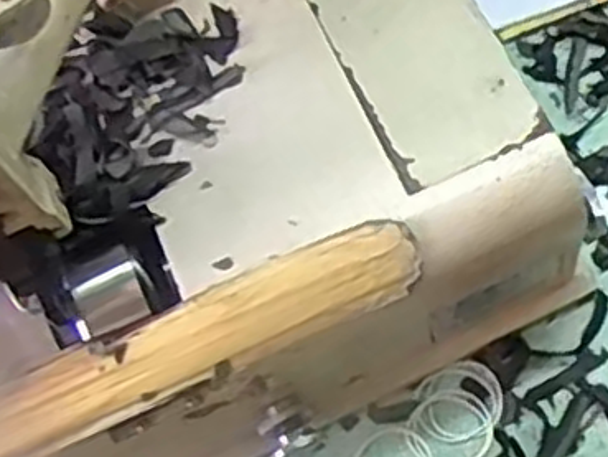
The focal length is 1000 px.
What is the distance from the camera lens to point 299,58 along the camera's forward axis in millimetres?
576

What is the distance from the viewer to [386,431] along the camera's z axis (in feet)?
2.077

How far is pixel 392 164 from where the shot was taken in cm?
54.6

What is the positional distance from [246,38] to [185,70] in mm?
40

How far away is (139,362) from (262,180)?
0.112 m

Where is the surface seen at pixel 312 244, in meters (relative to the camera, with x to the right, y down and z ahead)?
(0.005, 0.008, 0.533)

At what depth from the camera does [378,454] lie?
0.630 m

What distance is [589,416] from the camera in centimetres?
61.7

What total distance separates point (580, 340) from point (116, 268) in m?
0.293

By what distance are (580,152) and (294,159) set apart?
0.242 metres

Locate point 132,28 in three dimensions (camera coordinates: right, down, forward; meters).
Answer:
(-0.096, -0.114, 0.578)

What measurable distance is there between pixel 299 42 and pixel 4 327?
0.219m

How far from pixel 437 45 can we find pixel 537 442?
0.826ft

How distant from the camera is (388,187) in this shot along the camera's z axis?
54.1 centimetres

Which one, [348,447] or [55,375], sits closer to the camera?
[55,375]

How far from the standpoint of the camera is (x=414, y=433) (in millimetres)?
630

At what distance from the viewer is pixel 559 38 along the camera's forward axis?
28.22 inches

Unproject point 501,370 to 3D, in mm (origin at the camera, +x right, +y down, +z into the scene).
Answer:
(126, 90, 635)

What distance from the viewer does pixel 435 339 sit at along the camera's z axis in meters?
0.623
